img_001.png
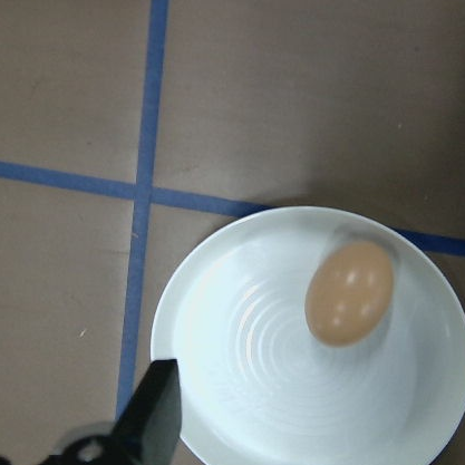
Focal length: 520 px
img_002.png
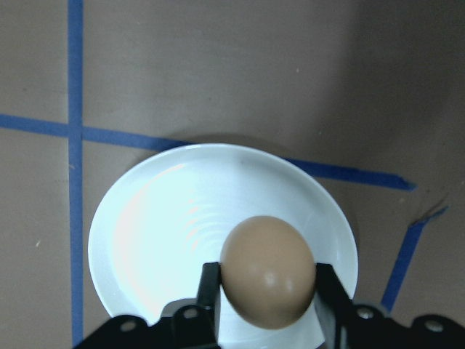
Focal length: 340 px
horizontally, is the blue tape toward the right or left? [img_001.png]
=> left
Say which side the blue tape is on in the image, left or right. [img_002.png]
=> right
